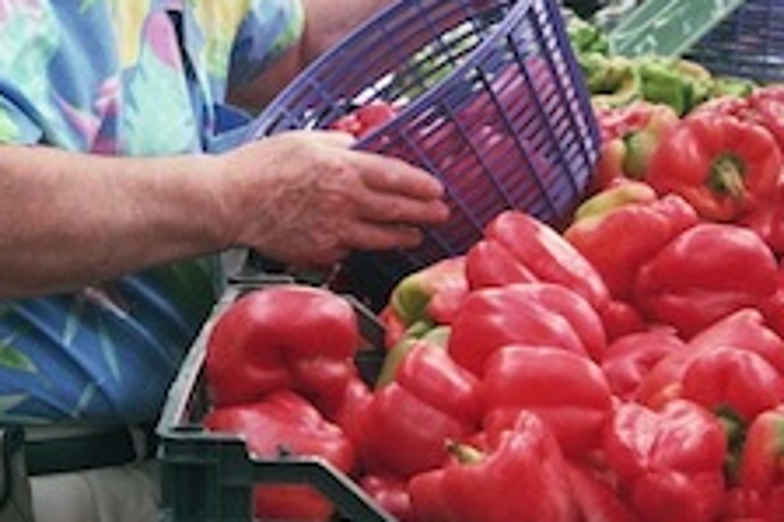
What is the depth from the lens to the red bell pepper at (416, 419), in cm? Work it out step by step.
Opposite edges: (463, 369), (367, 471)
True size across the view ≈ 13.1 cm
Size in the image = sqrt((463 - 367)^2 + (471 - 369)^2) = 140 px
Focal length ≈ 2640 px
Depth = focal length * true size / size in the image = 2640 * 13.1 / 140 = 247.0 cm
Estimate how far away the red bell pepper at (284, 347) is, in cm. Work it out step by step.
Opposite edges: (206, 345), (366, 345)
True size across the view ≈ 15.4 cm
Size in the image = 366 - 206 = 160 px
Depth = focal length * true size / size in the image = 2640 * 15.4 / 160 = 254.1 cm
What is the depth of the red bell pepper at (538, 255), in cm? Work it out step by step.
Opposite edges: (465, 259), (609, 290)
True size across the view ≈ 15.3 cm
Size in the image = sqrt((609 - 465)^2 + (290 - 259)^2) = 147 px
Depth = focal length * true size / size in the image = 2640 * 15.3 / 147 = 274.8 cm
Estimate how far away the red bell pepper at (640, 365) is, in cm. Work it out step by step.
Opposite edges: (662, 327), (621, 399)
True size across the view ≈ 8.5 cm
Size in the image = sqrt((662 - 621)^2 + (399 - 327)^2) = 83 px
Depth = focal length * true size / size in the image = 2640 * 8.5 / 83 = 270.4 cm
